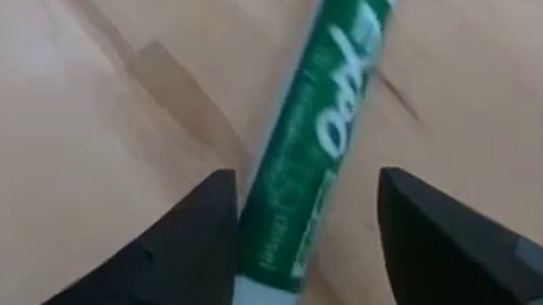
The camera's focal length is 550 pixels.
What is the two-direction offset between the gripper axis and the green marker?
left 0.1 cm, up 0.9 cm
